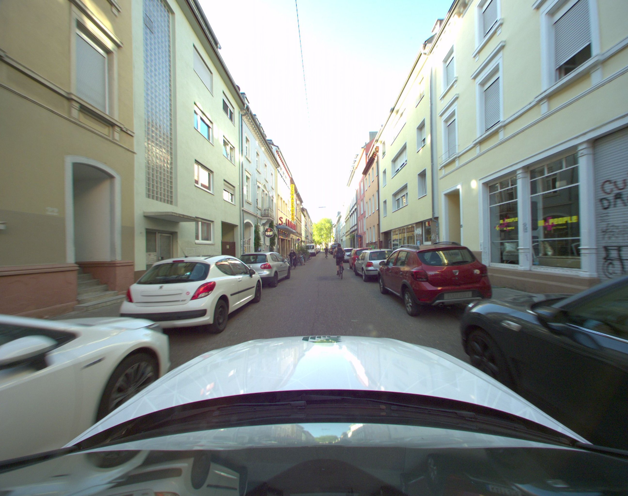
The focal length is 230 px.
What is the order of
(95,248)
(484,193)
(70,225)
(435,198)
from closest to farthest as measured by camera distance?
(70,225) < (95,248) < (484,193) < (435,198)

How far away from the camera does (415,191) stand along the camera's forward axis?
46.5 ft

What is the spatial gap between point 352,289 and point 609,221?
6559 millimetres

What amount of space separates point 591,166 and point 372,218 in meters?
21.4

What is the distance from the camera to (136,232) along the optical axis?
7682 mm

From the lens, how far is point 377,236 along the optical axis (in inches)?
965

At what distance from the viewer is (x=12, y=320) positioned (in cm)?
144

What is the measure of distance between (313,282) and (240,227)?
9.14 metres

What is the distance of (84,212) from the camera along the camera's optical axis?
22.8ft

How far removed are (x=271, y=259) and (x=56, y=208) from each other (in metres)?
6.19

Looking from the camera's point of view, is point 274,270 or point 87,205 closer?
point 87,205

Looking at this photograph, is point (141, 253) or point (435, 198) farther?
point (435, 198)

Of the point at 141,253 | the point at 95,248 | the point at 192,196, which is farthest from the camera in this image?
the point at 192,196

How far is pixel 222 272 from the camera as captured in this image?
4.64 meters

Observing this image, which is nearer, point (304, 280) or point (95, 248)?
point (95, 248)

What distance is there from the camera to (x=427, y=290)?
4.88 m

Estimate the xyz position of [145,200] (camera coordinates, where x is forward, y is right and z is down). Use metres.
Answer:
(8.07, -5.95, -1.57)

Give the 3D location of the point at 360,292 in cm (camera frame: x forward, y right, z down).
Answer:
(799, 142, 155)

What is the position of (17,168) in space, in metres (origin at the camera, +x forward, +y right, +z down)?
(4.66, -5.98, -1.53)

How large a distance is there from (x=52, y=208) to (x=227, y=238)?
11982 millimetres

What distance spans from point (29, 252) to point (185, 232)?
560 cm

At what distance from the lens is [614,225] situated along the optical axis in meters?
4.84

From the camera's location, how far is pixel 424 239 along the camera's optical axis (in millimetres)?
13773
